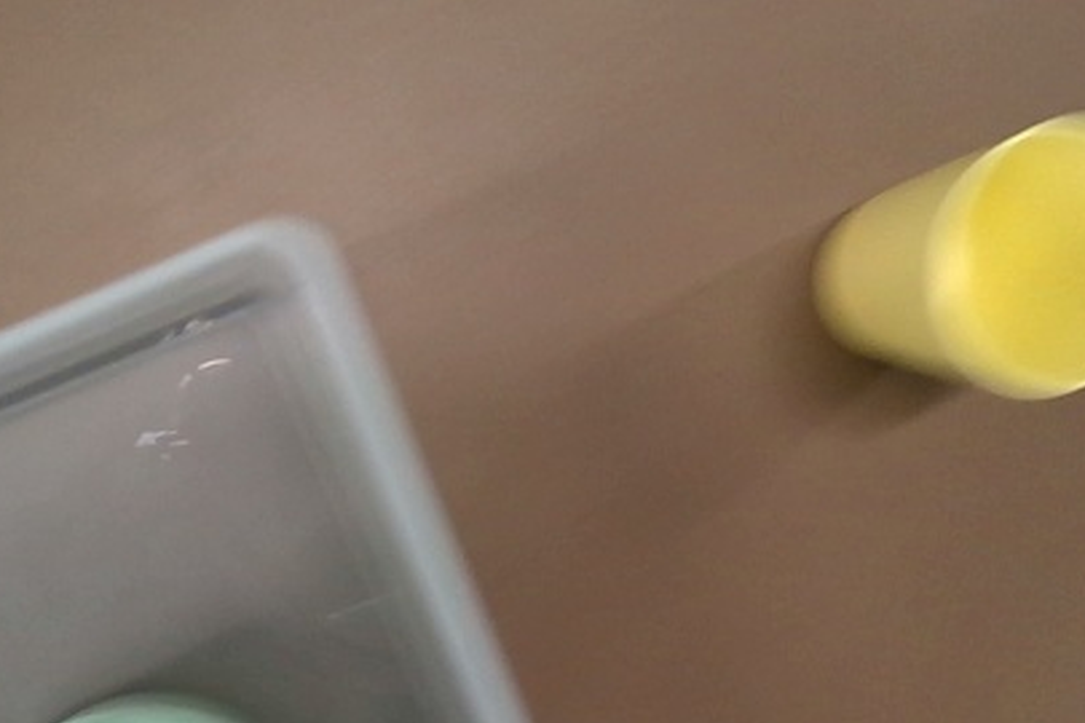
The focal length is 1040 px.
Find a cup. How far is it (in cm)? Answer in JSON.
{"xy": [1019, 269], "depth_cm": 34.0}
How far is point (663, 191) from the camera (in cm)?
34.9
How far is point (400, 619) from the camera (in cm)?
36.2
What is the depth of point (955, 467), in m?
0.381
